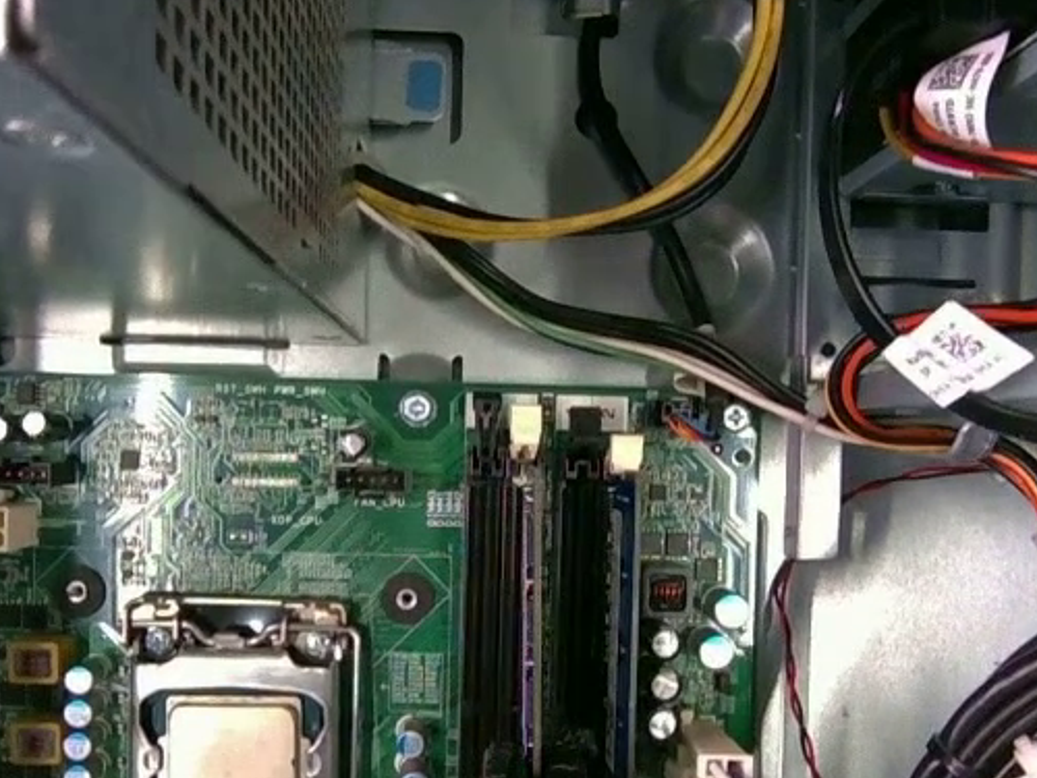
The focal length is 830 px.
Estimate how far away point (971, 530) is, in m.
0.209
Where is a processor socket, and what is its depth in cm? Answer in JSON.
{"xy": [241, 745], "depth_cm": 18.4}
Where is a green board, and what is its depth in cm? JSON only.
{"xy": [386, 573], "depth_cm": 19.0}
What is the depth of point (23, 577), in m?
0.188
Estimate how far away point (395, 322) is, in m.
0.199
